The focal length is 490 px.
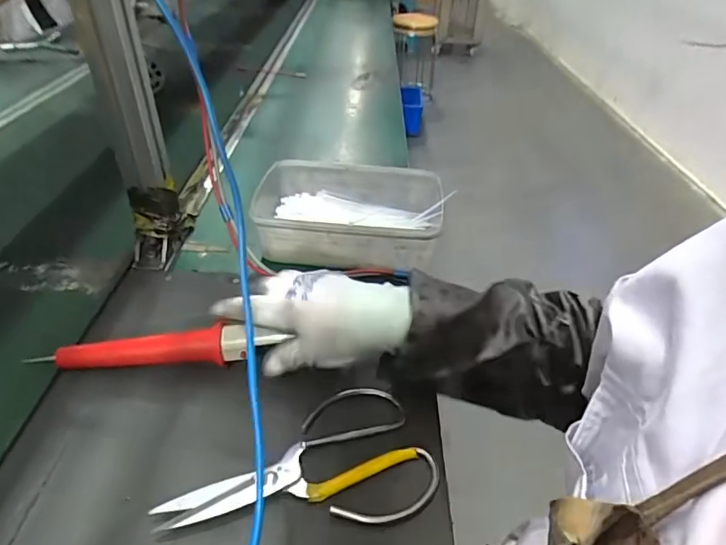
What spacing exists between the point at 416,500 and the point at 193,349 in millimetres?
233

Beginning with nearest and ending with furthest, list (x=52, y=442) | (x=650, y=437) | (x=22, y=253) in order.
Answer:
(x=650, y=437), (x=52, y=442), (x=22, y=253)

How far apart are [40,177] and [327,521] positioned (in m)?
0.71

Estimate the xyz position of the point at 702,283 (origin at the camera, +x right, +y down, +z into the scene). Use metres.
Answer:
(0.150, 0.005, 0.214)

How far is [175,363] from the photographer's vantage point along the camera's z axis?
17.51 inches

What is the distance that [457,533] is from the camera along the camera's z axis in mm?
754

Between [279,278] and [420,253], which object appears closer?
[279,278]

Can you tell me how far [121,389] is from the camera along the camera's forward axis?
42.8 cm

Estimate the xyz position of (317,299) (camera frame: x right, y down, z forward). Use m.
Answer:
(-0.036, 0.021, 0.376)

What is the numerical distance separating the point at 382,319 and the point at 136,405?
0.746ft

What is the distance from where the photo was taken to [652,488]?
201mm

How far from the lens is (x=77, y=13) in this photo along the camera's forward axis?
433 millimetres

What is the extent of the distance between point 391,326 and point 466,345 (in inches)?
2.27

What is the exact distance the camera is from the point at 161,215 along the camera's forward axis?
0.56 metres

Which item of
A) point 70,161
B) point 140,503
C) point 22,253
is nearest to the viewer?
point 140,503

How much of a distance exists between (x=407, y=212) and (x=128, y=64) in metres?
0.37

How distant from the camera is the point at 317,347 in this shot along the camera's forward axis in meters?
0.37

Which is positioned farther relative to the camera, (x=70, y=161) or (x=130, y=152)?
(x=70, y=161)

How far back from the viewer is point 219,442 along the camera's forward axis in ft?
1.27

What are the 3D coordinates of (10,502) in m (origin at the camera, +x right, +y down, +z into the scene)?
(-0.255, 0.167, 0.352)

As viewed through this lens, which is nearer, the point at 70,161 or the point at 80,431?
the point at 80,431

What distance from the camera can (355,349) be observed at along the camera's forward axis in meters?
0.37

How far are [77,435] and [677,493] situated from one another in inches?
16.15
